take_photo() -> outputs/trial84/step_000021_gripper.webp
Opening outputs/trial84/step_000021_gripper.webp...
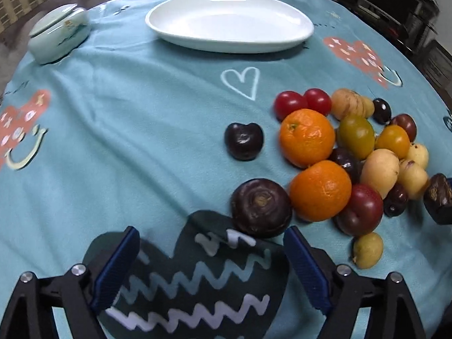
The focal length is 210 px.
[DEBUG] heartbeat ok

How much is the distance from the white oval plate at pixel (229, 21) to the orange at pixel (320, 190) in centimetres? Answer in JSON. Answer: {"result_cm": 30.3}
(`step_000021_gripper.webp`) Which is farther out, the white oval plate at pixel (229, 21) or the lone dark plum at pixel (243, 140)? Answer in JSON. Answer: {"result": "white oval plate"}
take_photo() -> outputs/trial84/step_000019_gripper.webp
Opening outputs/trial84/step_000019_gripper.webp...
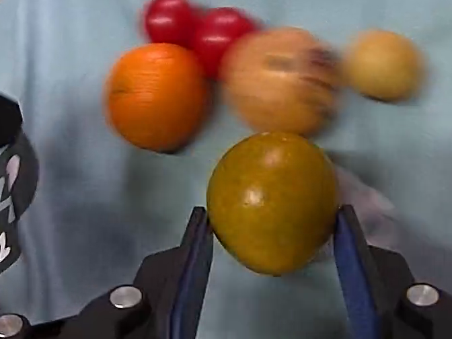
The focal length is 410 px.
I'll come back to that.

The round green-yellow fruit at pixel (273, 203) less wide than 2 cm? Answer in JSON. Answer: {"result": false}
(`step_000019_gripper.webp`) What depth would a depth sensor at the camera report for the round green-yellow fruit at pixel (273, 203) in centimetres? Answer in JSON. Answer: {"result_cm": 10.5}
